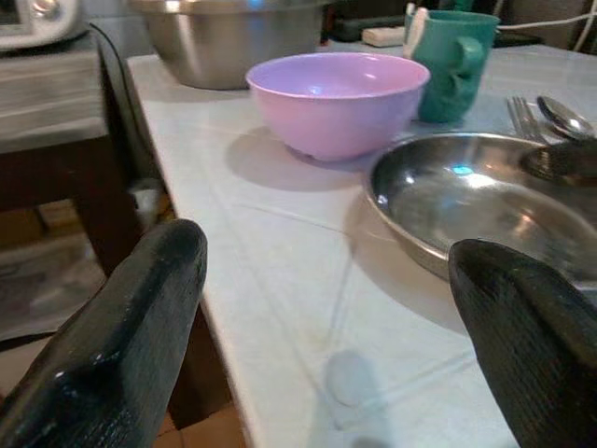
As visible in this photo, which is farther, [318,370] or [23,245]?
[23,245]

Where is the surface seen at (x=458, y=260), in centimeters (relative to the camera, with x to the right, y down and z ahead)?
(3.9, 0.9, 9.4)

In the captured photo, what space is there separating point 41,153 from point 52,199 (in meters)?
0.062

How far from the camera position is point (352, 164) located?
305mm

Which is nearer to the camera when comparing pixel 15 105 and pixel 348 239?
pixel 348 239

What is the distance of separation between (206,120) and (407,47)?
0.214 m

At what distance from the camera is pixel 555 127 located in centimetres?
36.1

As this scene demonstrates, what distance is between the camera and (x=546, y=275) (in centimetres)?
7.2

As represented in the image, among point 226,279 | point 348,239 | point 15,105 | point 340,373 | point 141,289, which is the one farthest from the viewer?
point 15,105

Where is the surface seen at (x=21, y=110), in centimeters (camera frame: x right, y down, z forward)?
(-31.9, -12.9, 43.0)

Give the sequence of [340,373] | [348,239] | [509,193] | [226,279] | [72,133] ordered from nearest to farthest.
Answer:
[340,373], [226,279], [348,239], [509,193], [72,133]

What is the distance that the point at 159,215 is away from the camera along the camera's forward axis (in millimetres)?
849

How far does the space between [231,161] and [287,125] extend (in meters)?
0.065

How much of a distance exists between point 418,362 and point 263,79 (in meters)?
0.259

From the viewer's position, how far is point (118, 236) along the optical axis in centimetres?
49.9

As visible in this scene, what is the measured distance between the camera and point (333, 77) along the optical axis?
1.182 ft

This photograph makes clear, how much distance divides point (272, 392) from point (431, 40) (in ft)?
1.026

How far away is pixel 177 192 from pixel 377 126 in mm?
152

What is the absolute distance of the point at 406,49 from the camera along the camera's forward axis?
1.177 feet

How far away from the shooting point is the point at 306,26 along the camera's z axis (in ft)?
1.530

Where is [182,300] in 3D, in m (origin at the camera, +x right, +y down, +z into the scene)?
(-0.026, 0.017, 0.081)

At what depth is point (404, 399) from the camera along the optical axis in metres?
0.146
